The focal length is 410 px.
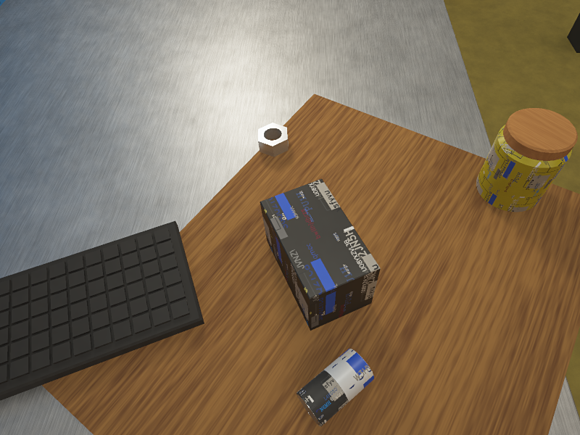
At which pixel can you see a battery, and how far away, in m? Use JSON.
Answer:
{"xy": [335, 386], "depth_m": 0.341}

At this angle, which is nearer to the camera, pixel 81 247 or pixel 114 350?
pixel 114 350

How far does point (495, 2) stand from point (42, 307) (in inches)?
92.70

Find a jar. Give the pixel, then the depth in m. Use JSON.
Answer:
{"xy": [525, 159], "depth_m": 0.410}

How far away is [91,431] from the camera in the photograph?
361 millimetres

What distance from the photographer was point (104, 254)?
0.448 metres

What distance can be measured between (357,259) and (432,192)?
18.7cm

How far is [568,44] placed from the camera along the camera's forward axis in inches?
70.73

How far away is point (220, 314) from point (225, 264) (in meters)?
0.058

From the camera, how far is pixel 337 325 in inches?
15.97

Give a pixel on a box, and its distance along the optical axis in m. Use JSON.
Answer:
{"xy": [319, 253], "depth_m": 0.368}

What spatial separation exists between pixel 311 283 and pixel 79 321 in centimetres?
23.6

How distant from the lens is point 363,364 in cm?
35.1

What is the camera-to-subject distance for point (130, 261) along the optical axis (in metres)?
0.442

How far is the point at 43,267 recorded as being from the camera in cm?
44.6

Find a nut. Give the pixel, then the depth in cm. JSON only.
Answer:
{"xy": [272, 134], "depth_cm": 55.8}

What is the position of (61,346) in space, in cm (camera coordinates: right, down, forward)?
(-21.7, 12.2, 39.0)

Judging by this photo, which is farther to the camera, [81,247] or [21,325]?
[81,247]

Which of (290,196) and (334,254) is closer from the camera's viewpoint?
(334,254)

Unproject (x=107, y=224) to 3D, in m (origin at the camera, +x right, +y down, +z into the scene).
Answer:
(-0.220, 0.008, 0.495)

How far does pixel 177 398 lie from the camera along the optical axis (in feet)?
1.225
